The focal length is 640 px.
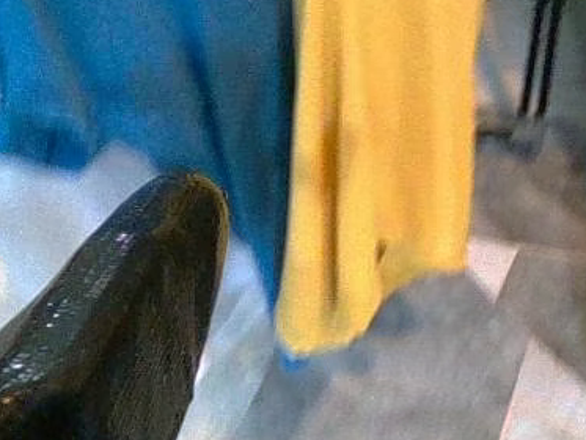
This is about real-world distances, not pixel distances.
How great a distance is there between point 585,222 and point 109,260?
39.43 inches

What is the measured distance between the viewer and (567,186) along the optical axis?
3.279 feet

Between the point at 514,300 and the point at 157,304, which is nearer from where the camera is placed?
the point at 157,304

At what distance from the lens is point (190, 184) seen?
0.093m

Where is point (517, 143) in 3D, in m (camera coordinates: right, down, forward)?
(0.383, -0.129, 1.052)

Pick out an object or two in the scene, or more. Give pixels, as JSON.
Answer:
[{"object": "yellow shirt", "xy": [390, 62]}]

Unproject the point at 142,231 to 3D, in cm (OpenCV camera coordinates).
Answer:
(-1.8, 0.1, 7.8)

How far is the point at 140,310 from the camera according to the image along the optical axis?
7.1cm

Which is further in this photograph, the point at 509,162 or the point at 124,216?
the point at 509,162

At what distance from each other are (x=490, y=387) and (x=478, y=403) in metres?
0.028

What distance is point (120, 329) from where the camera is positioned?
67mm

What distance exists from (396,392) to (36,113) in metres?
0.634

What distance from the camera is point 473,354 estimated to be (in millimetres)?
842

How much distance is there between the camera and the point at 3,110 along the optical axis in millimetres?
305

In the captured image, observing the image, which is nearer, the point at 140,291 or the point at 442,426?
the point at 140,291

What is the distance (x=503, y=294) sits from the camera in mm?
891

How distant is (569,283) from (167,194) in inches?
35.85

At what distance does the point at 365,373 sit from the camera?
84.0 centimetres
